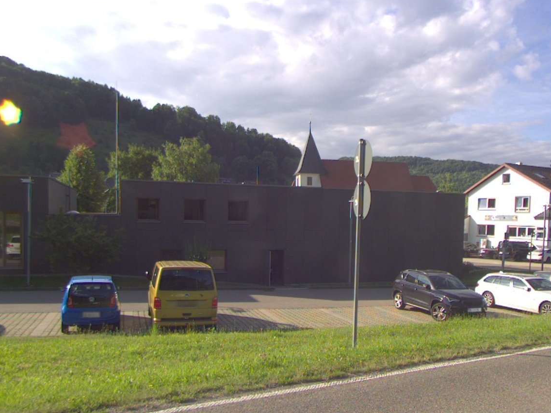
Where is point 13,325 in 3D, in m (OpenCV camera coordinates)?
(-7.49, 3.28, 13.44)

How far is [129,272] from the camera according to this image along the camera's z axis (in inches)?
1018

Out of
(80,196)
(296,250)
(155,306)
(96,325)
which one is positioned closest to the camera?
(155,306)

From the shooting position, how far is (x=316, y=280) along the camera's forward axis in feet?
86.4

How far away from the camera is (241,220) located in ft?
91.1

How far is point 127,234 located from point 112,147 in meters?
52.5

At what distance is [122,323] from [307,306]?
7.31 meters

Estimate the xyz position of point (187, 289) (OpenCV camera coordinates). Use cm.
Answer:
(-245, 223, 1315)

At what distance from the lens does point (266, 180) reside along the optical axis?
92.5ft

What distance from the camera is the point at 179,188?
26.7 metres

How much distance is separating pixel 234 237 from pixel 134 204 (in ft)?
19.1

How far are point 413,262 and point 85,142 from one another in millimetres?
39002

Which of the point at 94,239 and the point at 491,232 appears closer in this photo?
the point at 94,239

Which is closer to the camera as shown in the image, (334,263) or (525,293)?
(525,293)

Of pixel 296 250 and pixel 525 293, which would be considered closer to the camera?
pixel 525 293

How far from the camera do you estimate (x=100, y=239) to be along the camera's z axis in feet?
77.2

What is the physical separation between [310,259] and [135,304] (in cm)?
1374

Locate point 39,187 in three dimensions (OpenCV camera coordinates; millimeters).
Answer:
(-12113, -925, 24602)

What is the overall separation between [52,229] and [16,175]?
4.01m

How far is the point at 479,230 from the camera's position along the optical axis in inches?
2258

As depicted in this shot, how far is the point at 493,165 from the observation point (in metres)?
55.6

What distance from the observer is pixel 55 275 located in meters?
23.5

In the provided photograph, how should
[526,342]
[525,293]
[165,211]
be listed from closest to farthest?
[526,342]
[525,293]
[165,211]
